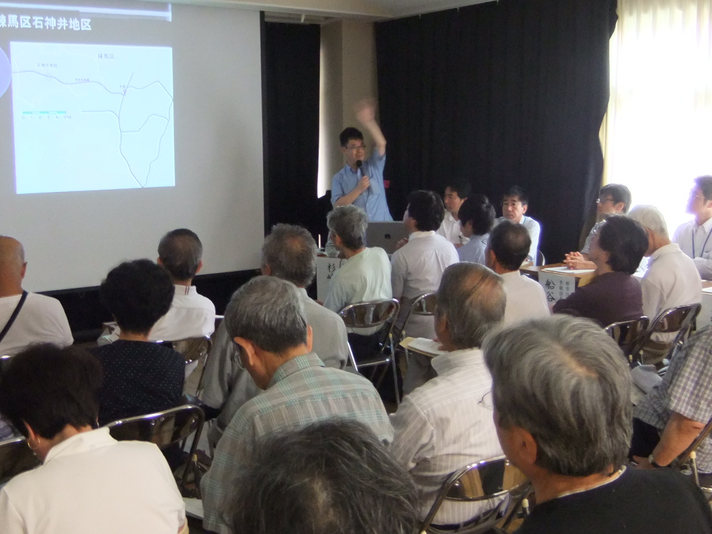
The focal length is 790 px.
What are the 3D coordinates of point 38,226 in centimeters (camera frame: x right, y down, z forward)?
(-229, -30, 560)

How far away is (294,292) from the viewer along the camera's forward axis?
209 cm

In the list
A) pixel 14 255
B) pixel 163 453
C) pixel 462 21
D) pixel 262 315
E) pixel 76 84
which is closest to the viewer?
pixel 262 315

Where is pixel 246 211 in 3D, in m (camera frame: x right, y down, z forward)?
(-0.94, -0.47, 6.73)

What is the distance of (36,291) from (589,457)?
5.18 meters

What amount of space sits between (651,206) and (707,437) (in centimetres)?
193

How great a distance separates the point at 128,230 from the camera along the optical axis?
601cm

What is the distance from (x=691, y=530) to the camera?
1189 mm

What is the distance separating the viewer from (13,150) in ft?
17.8

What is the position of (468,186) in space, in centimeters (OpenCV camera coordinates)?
(90, -65, 644)

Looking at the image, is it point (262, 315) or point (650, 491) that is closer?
point (650, 491)

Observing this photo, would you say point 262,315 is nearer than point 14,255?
Yes

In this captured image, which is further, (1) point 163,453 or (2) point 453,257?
(2) point 453,257

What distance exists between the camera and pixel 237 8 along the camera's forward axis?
20.8 ft

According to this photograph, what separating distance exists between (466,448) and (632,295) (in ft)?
6.13

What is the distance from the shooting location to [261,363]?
2.09 meters

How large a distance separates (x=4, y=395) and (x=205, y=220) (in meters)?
4.93

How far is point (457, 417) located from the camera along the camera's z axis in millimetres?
2013

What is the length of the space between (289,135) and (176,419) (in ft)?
17.8

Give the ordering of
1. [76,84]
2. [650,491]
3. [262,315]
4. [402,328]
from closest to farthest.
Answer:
[650,491] < [262,315] < [402,328] < [76,84]

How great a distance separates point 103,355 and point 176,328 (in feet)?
2.82

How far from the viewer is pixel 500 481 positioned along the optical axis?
6.46 feet

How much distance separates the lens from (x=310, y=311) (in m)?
3.02
